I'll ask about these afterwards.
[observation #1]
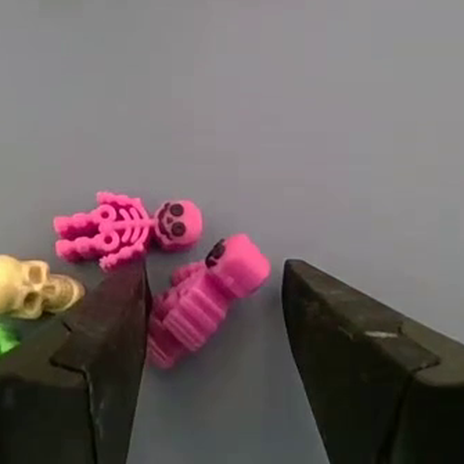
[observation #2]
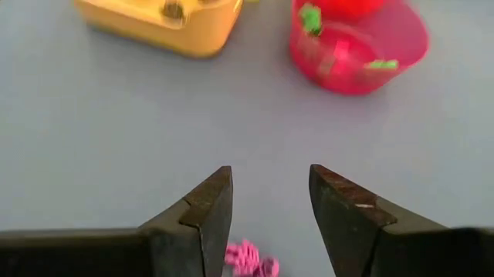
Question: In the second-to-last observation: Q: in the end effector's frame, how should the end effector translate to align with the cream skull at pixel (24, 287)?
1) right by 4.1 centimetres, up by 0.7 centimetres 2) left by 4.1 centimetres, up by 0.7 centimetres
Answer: 2)

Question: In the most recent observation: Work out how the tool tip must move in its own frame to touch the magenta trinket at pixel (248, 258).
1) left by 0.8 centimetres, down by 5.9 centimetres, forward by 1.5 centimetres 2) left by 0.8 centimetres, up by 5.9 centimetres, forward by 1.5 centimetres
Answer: 1)

